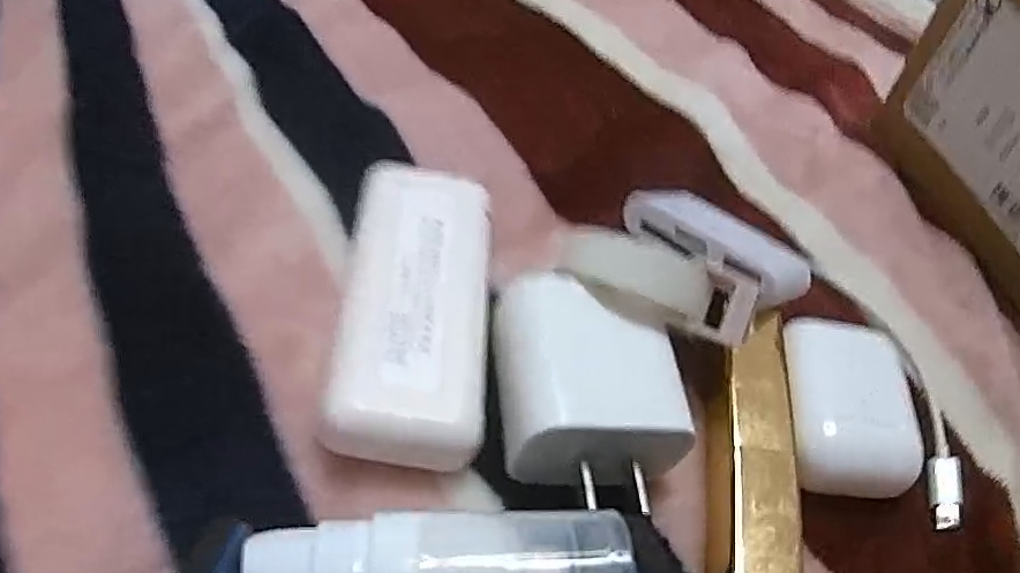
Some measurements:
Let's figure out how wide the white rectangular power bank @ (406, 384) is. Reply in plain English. Width-wise, the white rectangular power bank @ (406, 384) comes in at 1.3 in.
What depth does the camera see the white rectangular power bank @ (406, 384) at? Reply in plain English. The depth of the white rectangular power bank @ (406, 384) is 6.0 in.
